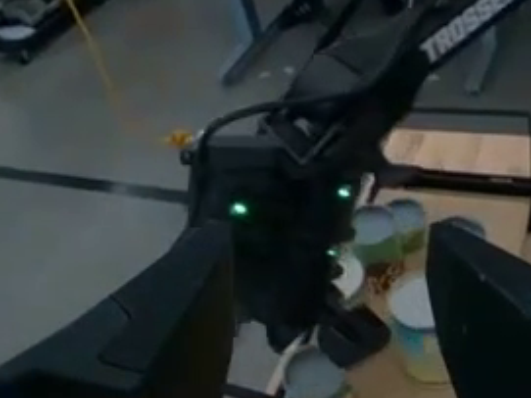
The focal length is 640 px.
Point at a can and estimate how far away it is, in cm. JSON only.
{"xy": [414, 338], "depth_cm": 58.0}
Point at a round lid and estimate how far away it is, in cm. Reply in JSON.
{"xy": [410, 297], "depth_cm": 59.6}
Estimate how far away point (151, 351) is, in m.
0.06
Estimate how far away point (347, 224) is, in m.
0.46
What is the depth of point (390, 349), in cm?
66.3
